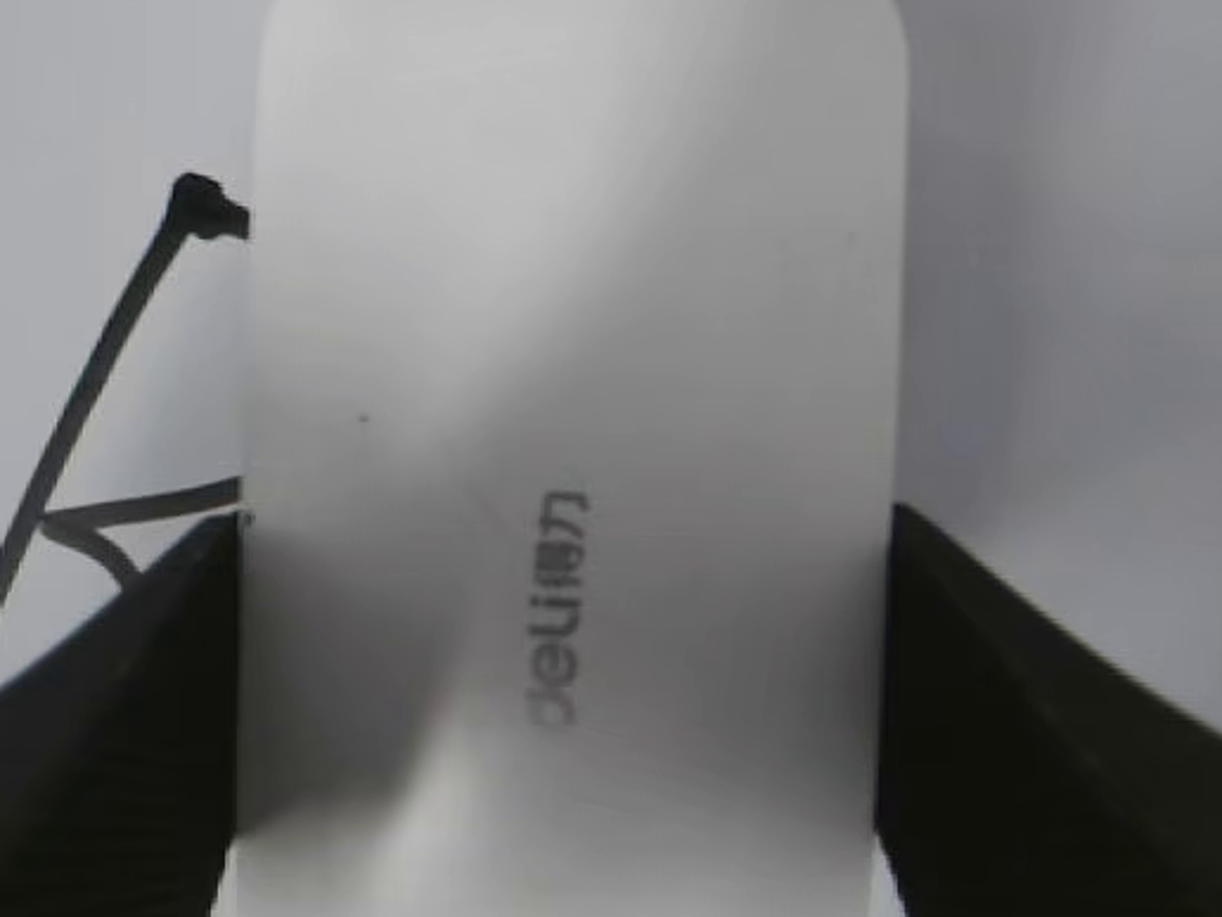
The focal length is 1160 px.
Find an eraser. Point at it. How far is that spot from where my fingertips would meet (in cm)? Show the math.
Where the fingertips would meet: at (553, 584), depth ≈ 12.1 cm
Eraser: at (571, 411), depth ≈ 10.7 cm
Forward = object depth - fingertip depth = 10.7 - 12.1 = -1.4 cm
Right of the fingertips ≈ 0.2 cm
Down from the fingertips ≈ -1.9 cm
Straight-line distance = √(forward² + right² + down²) = √((-1.4)² + 0.2² + (-1.9)²) = 2.4 cm
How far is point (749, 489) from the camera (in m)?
0.11
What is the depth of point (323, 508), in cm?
10.8
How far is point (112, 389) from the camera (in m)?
0.15
